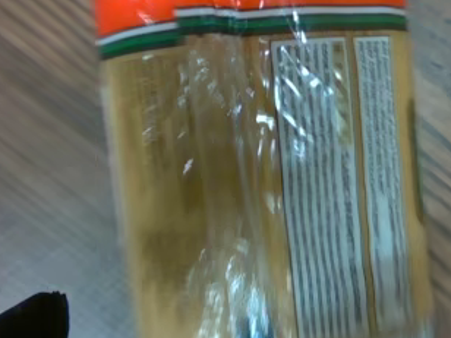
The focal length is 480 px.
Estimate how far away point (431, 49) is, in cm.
14.7
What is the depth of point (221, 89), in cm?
11.1
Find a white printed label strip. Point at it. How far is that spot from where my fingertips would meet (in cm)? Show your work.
Where the fingertips would meet: pixel (277, 321), depth ≈ 9.5 cm
White printed label strip: pixel (309, 60), depth ≈ 11.2 cm
Forward = object depth - fingertip depth = 11.2 - 9.5 = 1.7 cm
Right of the fingertips ≈ 0.8 cm
Down from the fingertips ≈ -5.5 cm
Straight-line distance = √(forward² + right² + down²) = √(1.7² + 0.8² + (-5.5)²) = 5.8 cm
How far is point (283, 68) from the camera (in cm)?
11.1
